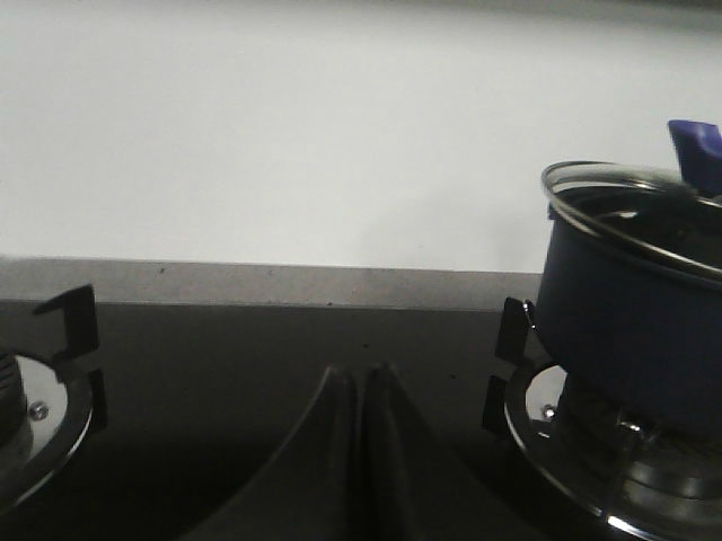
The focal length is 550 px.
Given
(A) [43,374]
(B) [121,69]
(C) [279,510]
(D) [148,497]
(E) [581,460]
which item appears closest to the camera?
(C) [279,510]

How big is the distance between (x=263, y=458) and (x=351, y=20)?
362mm

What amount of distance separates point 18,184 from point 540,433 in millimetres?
477

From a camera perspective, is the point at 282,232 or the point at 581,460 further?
the point at 282,232

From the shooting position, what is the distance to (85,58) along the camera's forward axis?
468 mm

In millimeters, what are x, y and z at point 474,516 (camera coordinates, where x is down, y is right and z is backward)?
(31, 13, -65)

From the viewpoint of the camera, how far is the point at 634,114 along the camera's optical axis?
1.804ft

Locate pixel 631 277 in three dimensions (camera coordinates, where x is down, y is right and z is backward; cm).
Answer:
(1.4, 12.6, -26.3)

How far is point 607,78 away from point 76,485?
53.4cm

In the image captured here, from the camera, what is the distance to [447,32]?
50.0 centimetres

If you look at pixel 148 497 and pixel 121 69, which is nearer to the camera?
pixel 148 497

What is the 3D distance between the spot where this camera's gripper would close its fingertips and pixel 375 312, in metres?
0.365

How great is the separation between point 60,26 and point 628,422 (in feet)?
1.622

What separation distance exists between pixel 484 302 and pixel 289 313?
0.188 m

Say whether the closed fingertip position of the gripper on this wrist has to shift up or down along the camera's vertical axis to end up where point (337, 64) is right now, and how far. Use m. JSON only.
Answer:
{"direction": "up", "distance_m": 0.197}

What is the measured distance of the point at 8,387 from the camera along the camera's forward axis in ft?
0.988

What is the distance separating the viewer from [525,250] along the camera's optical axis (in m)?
0.593

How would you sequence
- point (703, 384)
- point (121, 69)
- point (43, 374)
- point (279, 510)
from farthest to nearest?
point (121, 69) > point (43, 374) > point (703, 384) > point (279, 510)

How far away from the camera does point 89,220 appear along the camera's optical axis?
0.523 m

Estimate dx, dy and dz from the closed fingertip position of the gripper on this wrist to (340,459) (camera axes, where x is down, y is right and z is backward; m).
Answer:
(-0.004, -0.003, 0.039)

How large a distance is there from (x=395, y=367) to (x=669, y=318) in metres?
0.202

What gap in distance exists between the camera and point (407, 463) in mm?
76

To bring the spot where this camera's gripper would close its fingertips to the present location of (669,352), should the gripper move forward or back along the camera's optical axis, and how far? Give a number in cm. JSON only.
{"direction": "forward", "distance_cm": 14.3}

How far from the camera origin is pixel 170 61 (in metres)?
0.478

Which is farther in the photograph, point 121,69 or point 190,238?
point 190,238

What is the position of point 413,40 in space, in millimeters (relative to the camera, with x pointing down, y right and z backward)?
(-186, 46, -499)

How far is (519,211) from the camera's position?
1.881 ft
